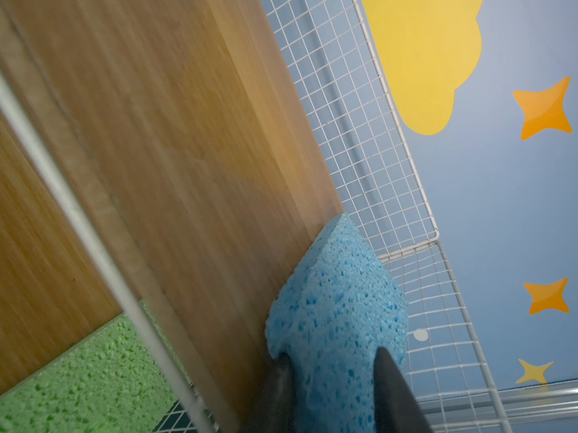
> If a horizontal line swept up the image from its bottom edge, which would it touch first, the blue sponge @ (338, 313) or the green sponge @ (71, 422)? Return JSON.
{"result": "the green sponge"}
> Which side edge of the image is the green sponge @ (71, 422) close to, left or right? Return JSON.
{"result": "left"}
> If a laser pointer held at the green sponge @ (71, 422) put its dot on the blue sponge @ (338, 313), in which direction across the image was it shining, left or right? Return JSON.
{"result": "right"}
